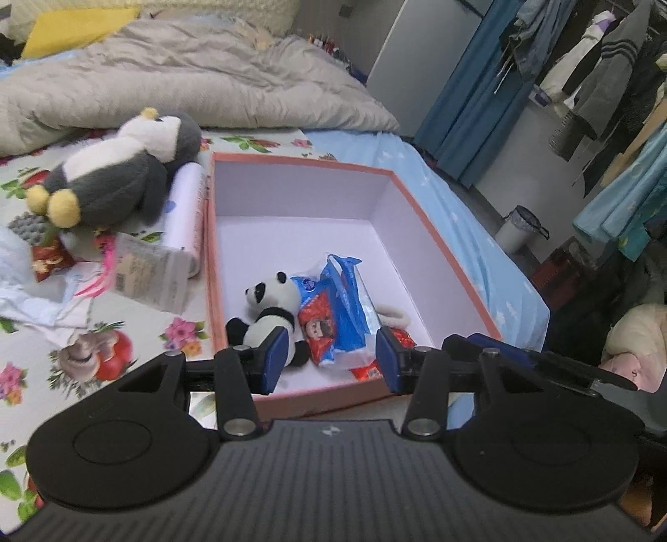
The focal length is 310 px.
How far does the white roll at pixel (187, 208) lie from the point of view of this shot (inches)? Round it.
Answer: ~16 inches
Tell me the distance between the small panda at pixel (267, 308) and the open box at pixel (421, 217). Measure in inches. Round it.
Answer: ~11 inches
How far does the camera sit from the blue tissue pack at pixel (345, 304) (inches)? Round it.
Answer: ~14 inches
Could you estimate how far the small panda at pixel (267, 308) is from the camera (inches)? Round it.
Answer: ~14 inches
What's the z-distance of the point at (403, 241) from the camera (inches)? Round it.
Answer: ~20 inches
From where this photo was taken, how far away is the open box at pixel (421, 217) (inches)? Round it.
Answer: ~18 inches
